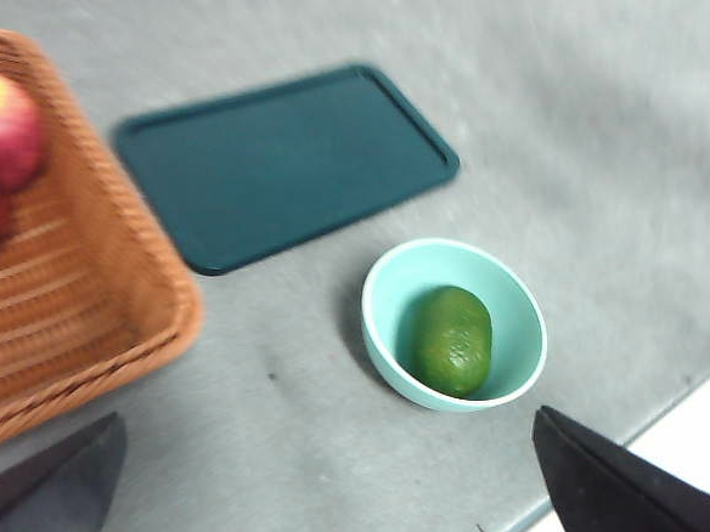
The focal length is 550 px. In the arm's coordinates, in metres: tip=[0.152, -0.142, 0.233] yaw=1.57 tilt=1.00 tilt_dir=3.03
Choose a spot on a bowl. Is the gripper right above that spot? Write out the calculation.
Bowl: at (516, 364)
Spot straight below the gripper: below the picture
Offset right in the picture ≈ 0.149 m
Offset up in the picture ≈ 0.122 m
Picture right, in the arm's axes = (cos(yaw), sin(yaw)) = (cos(1.57), sin(1.57)) = (0.001, 1.000)
Picture up, in the arm's axes = (-sin(yaw), cos(yaw)) = (-1.000, 0.001)
Move = offset right × picture right + offset up × picture up = 0.149 × (0.001, 1.000) + 0.122 × (-1.000, 0.001) = (-0.122, 0.149) m
Goal = tip + move = (0.152, -0.142) + (-0.122, 0.149) = (0.030, 0.007) m
Length of the move = √((-0.122)² + 0.149²) = 0.193 m
Lined up (within 0.02 m)? 0.193 ≥ 0.02, so no
